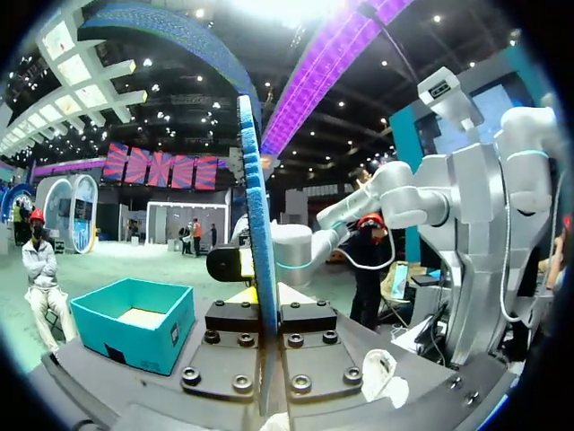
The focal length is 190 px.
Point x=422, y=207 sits 43 cm from the camera.
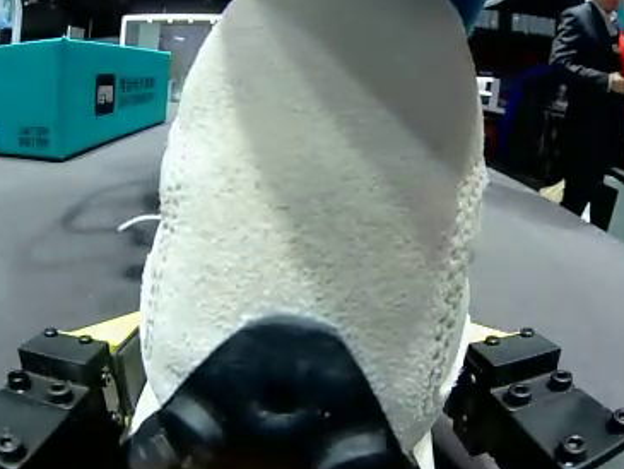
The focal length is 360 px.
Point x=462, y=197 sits 6 cm from the camera.
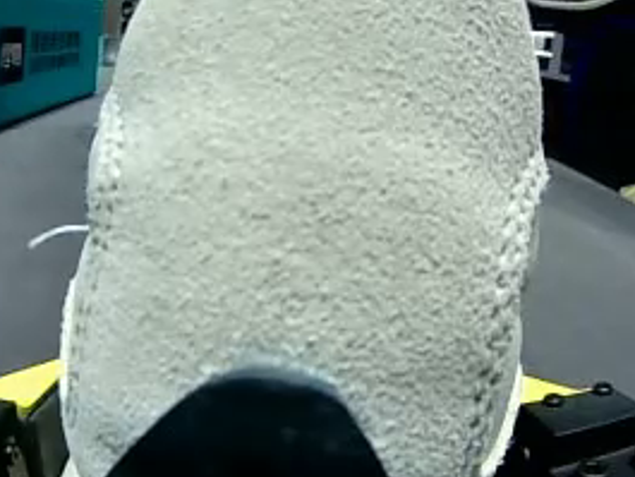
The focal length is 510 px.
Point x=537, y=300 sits 23 cm from the camera.
